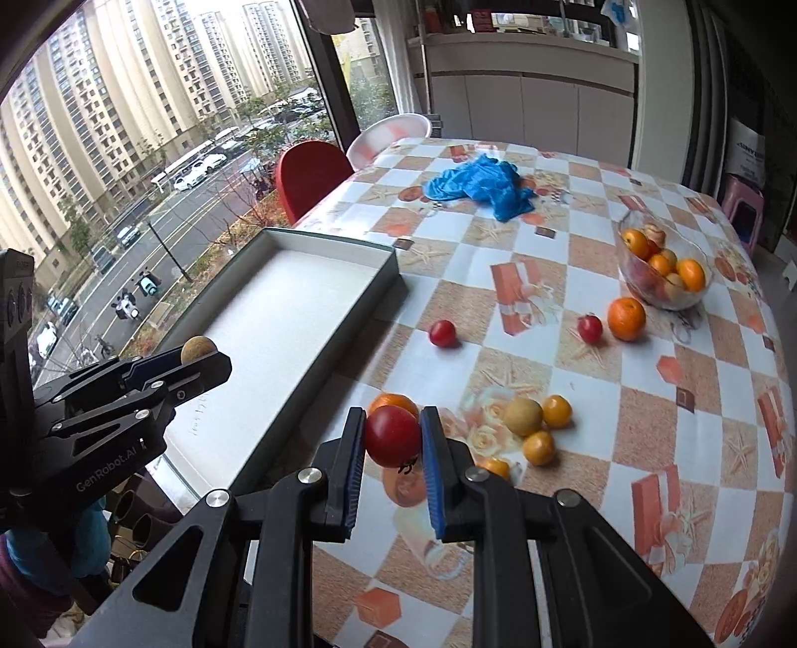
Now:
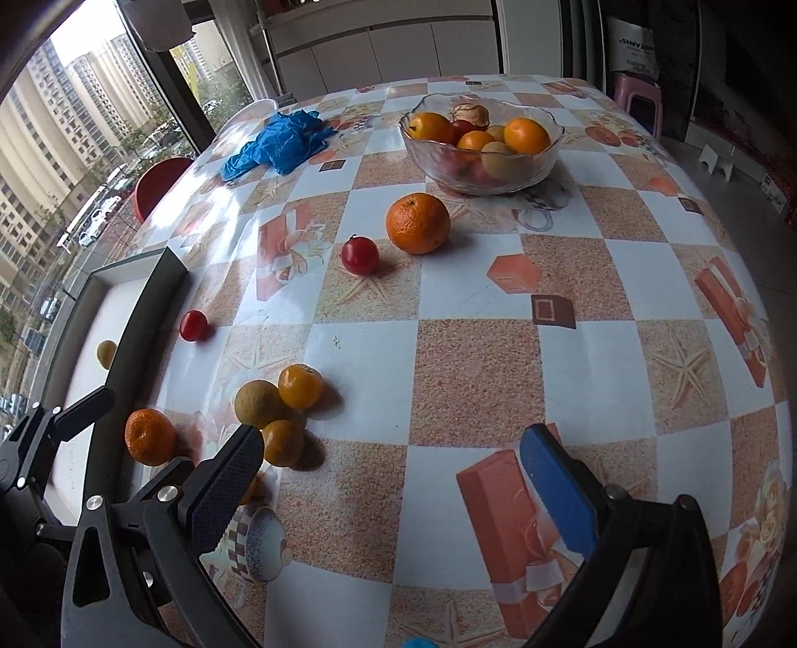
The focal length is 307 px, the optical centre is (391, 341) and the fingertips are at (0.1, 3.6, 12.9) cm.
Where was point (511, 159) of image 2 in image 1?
[684, 293]
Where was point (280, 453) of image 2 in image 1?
[544, 455]
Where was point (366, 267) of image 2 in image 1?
[595, 339]
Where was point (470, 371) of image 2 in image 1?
[645, 424]
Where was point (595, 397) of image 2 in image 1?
[697, 456]
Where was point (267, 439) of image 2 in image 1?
[535, 444]
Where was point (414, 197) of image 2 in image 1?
[633, 302]
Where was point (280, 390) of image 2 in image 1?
[545, 411]
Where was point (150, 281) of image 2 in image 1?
[378, 275]
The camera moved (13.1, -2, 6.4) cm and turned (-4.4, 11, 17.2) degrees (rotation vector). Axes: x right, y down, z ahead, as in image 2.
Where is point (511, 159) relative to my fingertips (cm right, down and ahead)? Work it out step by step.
In image 1: (684, 293)
Lens distortion: too large to triangulate
Estimated depth ≈ 15.4 cm
Right of the camera ≈ 7.4 cm
Down from the camera ≈ -11.1 cm
From the fingertips = (right, down, depth) - fingertips = (7.4, -11.1, 15.4) - (0.1, 3.6, 12.9) = (7.3, -14.7, 2.5) cm
Between the fingers? no
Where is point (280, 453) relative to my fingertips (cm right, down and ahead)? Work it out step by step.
In image 1: (544, 455)
Lens distortion: too large to triangulate
Estimated depth ≈ 12.6 cm
Right of the camera ≈ -5.0 cm
Down from the camera ≈ 5.1 cm
From the fingertips = (right, down, depth) - fingertips = (-5.0, 5.1, 12.6) - (0.1, 3.6, 12.9) = (-5.1, 1.5, -0.3) cm
Between the fingers? no
